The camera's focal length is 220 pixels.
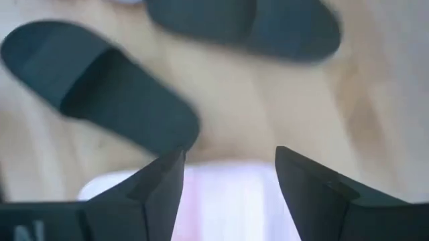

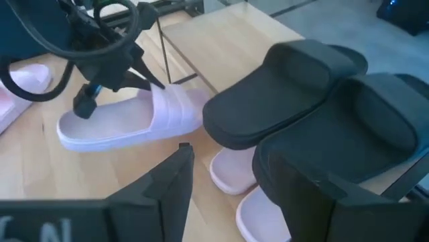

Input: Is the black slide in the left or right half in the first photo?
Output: Left.
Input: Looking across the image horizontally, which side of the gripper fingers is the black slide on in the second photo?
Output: Right.
